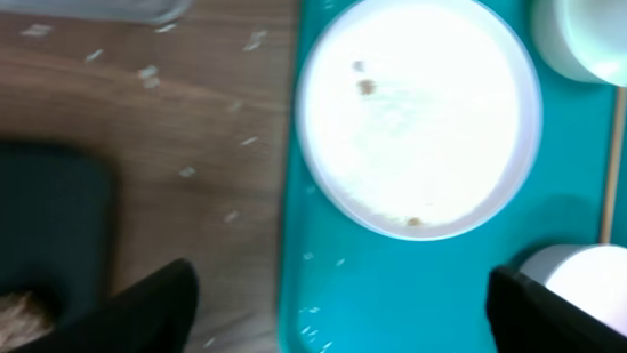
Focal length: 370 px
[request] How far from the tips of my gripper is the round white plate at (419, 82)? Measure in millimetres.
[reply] approx. 216 millimetres
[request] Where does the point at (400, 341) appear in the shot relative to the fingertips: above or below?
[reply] below
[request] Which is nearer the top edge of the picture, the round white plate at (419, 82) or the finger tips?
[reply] the round white plate at (419, 82)
